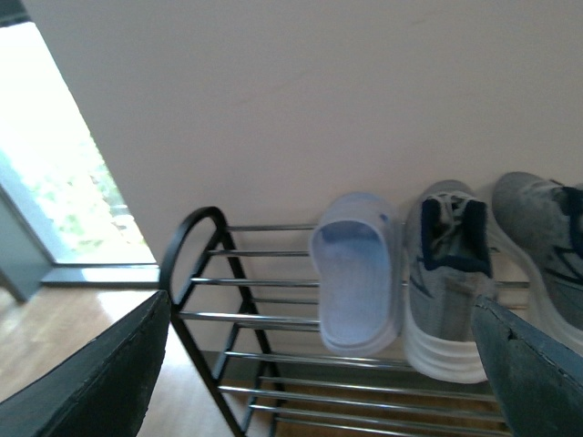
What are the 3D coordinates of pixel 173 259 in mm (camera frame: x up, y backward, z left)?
(-43, -419, 137)

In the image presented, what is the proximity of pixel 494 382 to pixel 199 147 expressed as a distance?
49.5cm

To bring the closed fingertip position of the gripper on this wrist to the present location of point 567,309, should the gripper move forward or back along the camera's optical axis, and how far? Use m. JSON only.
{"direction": "forward", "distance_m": 0.177}

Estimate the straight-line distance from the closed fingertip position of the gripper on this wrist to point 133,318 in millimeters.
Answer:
48

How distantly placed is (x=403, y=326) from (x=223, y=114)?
34.7 centimetres

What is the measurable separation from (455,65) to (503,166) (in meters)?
0.144

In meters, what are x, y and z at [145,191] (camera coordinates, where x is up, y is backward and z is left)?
(0.051, -0.595, 0.241)

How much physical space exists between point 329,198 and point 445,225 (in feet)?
0.680

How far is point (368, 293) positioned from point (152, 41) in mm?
401

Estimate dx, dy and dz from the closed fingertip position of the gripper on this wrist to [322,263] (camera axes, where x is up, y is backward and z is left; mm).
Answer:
(-24, -318, -27)

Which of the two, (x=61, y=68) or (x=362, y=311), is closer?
(x=362, y=311)

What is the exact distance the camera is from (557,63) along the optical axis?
38.7cm

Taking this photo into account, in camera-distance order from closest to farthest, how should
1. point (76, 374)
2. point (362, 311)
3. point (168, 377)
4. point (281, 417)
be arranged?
1. point (76, 374)
2. point (362, 311)
3. point (281, 417)
4. point (168, 377)

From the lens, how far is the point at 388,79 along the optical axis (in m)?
0.424

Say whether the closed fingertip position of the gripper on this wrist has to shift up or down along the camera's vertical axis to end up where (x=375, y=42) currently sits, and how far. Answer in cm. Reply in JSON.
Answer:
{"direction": "up", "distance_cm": 22.5}

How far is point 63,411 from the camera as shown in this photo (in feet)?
0.193

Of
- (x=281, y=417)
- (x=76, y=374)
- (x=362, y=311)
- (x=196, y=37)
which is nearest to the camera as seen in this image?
(x=76, y=374)

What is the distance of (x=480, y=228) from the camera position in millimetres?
306

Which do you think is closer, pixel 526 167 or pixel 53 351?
pixel 526 167

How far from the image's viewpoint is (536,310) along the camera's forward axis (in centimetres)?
32.1

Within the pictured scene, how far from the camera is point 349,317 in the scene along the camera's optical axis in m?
0.350

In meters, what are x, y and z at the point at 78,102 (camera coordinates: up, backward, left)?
(0.175, -0.523, 0.310)

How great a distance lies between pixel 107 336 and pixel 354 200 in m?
0.405

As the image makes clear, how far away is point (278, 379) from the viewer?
2.386 ft

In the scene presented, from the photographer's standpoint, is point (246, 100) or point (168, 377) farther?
point (168, 377)

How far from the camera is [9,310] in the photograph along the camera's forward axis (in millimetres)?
1398

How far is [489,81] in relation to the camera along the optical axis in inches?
16.04
